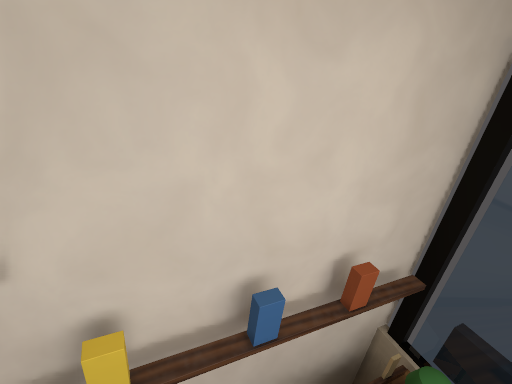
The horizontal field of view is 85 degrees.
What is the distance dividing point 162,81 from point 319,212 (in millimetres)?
716

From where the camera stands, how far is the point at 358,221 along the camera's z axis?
1.21 metres

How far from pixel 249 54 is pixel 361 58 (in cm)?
36.9

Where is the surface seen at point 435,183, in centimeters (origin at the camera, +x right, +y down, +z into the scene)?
(85.9, -4.1, 133.8)

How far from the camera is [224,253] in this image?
0.97 metres

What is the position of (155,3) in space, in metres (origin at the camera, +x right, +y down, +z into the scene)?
(-0.206, -0.387, 0.574)

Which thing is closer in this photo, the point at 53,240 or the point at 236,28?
the point at 236,28

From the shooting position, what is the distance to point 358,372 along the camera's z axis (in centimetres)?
204.2

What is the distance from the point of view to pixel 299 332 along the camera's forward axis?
1.07 metres

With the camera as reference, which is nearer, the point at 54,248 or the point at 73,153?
the point at 73,153

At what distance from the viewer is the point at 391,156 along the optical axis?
43.71 inches

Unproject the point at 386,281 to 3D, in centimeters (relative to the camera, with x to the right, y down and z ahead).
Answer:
(74.1, 50.8, 158.7)

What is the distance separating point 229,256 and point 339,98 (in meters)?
0.64

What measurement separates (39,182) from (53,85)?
0.22 m

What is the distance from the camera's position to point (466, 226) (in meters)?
1.35

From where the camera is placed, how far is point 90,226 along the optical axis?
2.384ft

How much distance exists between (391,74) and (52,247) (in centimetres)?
111.9

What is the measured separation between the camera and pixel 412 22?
863mm

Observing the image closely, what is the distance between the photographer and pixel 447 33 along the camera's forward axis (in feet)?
3.10

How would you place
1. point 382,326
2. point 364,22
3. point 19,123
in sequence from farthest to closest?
point 382,326 → point 364,22 → point 19,123

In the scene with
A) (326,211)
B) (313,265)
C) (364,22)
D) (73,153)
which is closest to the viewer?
(73,153)

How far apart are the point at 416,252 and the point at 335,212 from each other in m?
0.79

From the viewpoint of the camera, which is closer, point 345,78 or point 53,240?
point 53,240
